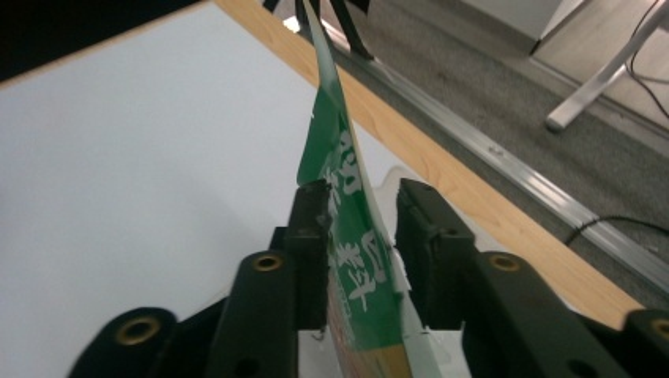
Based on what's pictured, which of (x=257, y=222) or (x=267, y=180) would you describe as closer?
(x=257, y=222)

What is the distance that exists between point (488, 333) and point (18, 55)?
110.2cm

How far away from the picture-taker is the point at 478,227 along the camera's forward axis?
13.16 inches

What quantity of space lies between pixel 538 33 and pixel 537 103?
0.304m

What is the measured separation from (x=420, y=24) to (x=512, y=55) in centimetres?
40.5

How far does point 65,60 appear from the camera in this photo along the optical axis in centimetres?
42.1

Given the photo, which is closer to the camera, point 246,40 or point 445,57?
point 246,40

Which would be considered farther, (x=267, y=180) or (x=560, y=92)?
(x=560, y=92)

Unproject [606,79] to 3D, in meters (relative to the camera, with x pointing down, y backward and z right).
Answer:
(-0.398, -1.237, 0.992)

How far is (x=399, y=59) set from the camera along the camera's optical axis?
4.543 ft

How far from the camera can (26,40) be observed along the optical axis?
778 mm

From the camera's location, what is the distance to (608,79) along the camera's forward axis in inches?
48.63

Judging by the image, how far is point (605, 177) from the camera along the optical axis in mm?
1111

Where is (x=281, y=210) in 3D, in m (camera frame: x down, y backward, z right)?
(0.021, -0.329, -0.050)

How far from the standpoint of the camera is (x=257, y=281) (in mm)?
63

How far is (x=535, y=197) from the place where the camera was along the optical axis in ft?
3.525

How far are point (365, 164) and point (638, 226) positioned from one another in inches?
44.04
